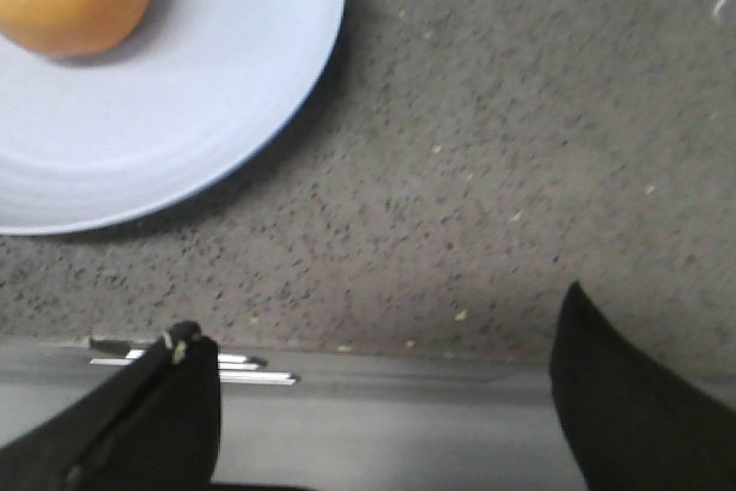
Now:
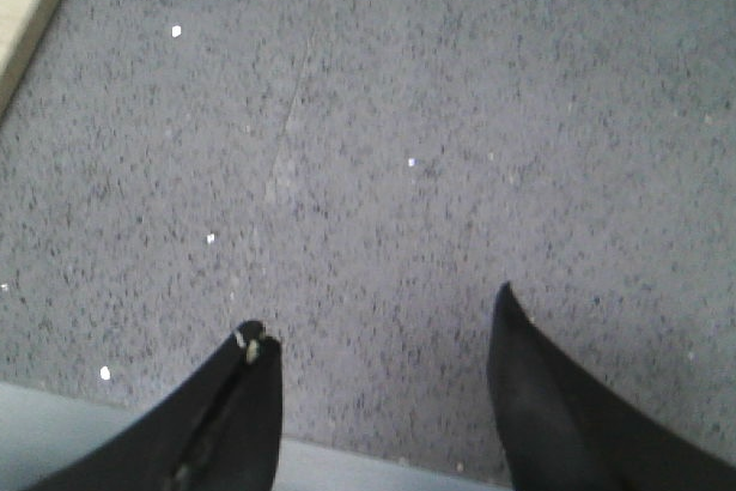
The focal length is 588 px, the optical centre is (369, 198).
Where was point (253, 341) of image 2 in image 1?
on the gripper
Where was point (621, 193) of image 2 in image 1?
[553, 29]
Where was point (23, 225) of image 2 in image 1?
out of view
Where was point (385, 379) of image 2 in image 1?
[311, 259]
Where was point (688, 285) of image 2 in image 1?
[637, 113]
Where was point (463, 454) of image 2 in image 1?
[409, 326]
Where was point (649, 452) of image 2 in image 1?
on the gripper
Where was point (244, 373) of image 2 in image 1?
on the gripper
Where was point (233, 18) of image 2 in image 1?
out of view
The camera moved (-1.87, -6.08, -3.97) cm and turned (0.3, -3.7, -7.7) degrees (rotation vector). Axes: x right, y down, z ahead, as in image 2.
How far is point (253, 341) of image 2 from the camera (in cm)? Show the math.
In image 1: it moves with the camera, so can't triangulate
Estimated depth: about 10.1 cm
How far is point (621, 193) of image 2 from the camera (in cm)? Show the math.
In image 1: (553, 29)
Lens distortion: small
Corrected for the turn = (553, 29) rotated by (-0.3, 3.7, 7.7) degrees = (617, 58)
Disparity in y = 58 - 193 = -135 px
Pixels from centre = 58 - 198 = -140 px
Depth = (focal length * move down - pixels from centre * move ahead) / disparity = (588 * (-6.08) - (-140) * (-3.97)) / (-135) = (-3575.04 - 555.8) / (-135) = -4130.84 / (-135) = 30.6 cm
